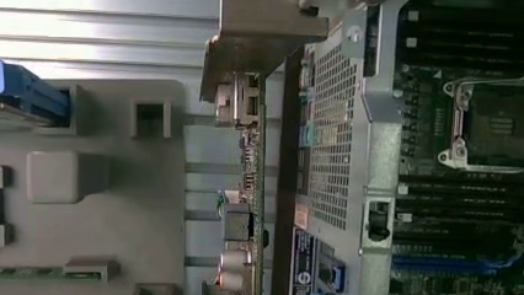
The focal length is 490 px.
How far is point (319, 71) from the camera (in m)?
0.342
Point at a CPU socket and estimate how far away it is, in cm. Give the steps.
Position in the image: (504, 117)
Edges: (497, 172), (501, 80)
Span in the image = √((501 - 497)² + (172 - 80)²) = 92 px
Real span ≈ 7.5 cm
Depth = focal length · real span / span in the image = 490 · 7.5 / 92 = 39.9 cm
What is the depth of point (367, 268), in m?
0.245
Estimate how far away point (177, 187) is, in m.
0.403
